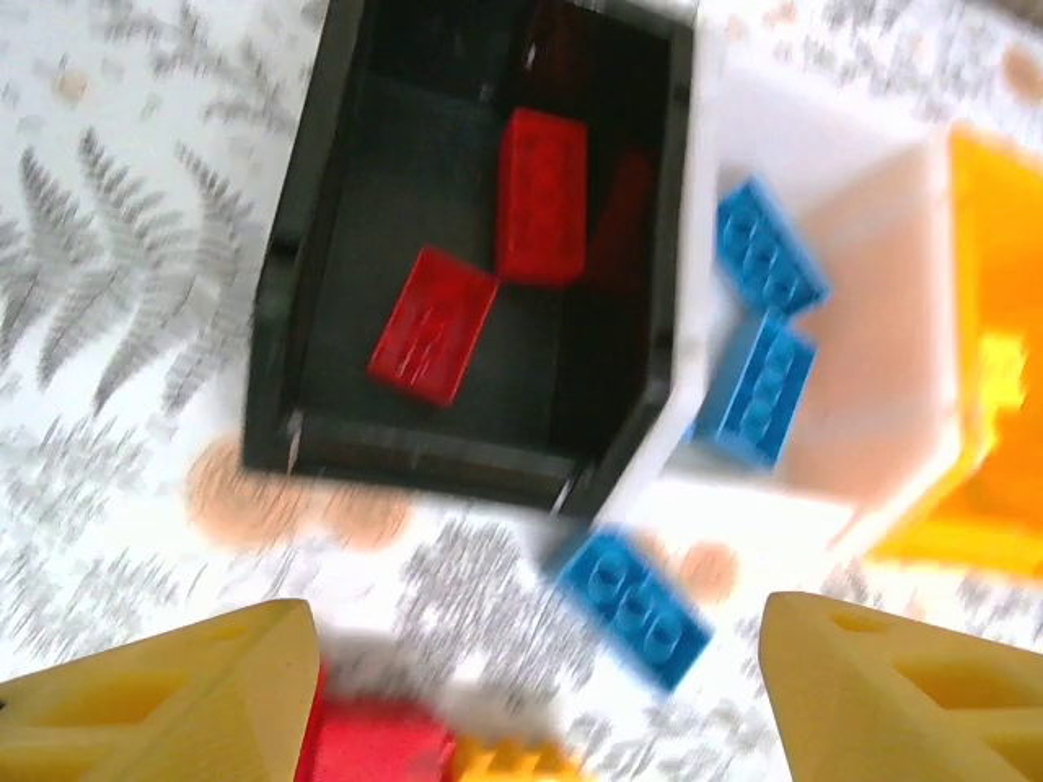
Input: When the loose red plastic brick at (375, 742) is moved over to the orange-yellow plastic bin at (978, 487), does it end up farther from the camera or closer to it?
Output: Farther.
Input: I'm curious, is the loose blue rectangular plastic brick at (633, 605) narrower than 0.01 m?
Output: No.
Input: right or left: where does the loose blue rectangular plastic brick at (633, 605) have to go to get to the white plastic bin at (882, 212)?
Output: Right.
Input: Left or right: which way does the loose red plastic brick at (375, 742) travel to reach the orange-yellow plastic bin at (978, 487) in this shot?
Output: Right.
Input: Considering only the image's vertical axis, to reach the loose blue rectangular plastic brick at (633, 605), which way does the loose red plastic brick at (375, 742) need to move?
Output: Up.
